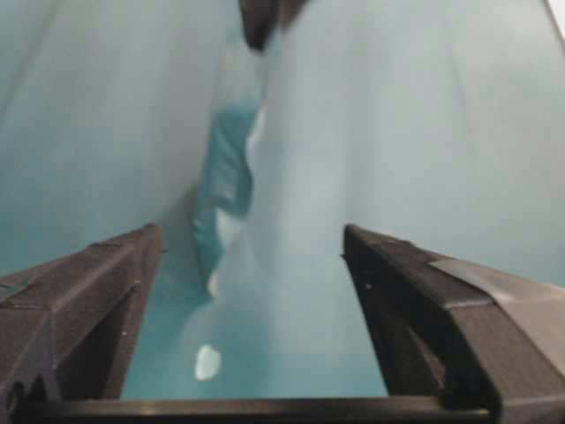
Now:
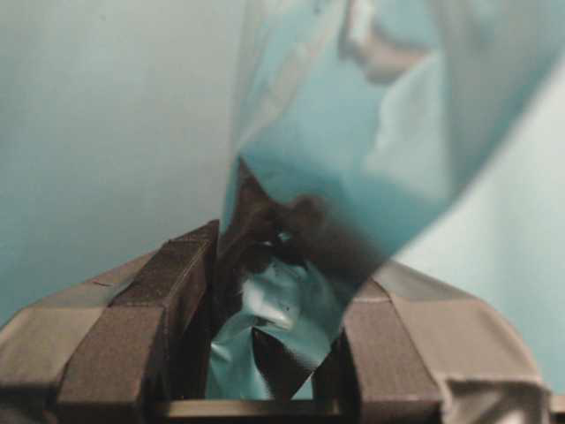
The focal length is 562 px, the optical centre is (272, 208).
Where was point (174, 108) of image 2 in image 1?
[179, 128]
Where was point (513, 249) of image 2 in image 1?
[347, 208]
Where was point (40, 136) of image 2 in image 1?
[112, 137]
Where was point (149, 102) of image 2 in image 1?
[167, 124]
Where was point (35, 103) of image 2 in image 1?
[108, 121]
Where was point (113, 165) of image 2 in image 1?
[149, 153]
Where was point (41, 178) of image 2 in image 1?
[113, 157]
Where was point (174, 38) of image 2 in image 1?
[180, 93]
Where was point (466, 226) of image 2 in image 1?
[325, 196]
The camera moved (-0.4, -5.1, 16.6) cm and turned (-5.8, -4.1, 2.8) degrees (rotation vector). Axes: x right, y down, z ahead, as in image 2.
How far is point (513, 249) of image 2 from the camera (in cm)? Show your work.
In image 1: (347, 208)
Lens distortion: small
Corrected for the turn = (347, 208) rotated by (5.8, 4.1, -2.8) degrees = (387, 146)
Disparity in x = 387 - 513 = -126 px
Pixels from centre = 387 - 272 = 115 px
Depth = (focal length · move right - pixels from centre · move ahead) / disparity = (562 · (-0.4) - 115 · 16.6) / (-126) = (-224.8 - 1909) / (-126) = -2133.8 / (-126) = 16.9 cm
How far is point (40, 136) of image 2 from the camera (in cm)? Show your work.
In image 1: (112, 137)
Lens distortion: small
Corrected for the turn = (112, 137) rotated by (5.8, 4.1, -2.8) degrees = (148, 87)
Disparity in x = 148 - 40 = 108 px
Pixels from centre = 148 - 272 = -124 px
Depth = (focal length · move right - pixels from centre · move ahead) / disparity = (562 · (-0.4) - (-124) · 16.6) / 108 = (-224.8 - (-2058.4)) / 108 = 1833.6 / 108 = 17.0 cm
